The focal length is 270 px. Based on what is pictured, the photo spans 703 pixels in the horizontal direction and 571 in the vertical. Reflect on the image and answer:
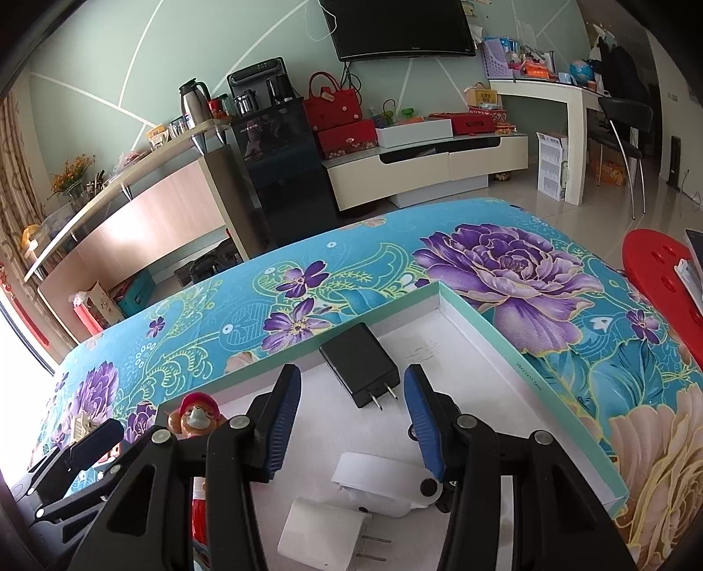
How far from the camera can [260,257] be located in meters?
0.399

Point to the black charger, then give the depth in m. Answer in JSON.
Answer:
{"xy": [358, 360], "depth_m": 0.190}

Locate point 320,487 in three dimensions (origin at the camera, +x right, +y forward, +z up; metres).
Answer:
(-0.020, 0.147, -0.123)

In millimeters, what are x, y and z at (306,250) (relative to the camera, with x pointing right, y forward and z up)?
(-62, 370, 73)

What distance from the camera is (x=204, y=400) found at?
0.169 meters

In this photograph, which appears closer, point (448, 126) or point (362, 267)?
point (362, 267)

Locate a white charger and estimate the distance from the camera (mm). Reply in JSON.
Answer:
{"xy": [326, 533], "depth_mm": 103}

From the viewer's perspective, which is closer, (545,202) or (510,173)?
(545,202)

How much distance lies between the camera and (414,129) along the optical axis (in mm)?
1140

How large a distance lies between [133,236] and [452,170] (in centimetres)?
182.6

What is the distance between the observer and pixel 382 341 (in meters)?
0.229

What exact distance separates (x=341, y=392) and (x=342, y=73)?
1.587 m

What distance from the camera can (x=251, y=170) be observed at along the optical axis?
1.023 meters

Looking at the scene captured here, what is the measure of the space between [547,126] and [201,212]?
2.589m

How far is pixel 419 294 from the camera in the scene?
0.227m

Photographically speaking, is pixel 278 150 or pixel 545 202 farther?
pixel 545 202

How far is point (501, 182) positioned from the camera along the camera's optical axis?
1.452m

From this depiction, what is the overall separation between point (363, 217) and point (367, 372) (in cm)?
130.6

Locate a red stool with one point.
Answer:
[658,268]

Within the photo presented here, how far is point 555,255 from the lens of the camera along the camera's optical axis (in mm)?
245
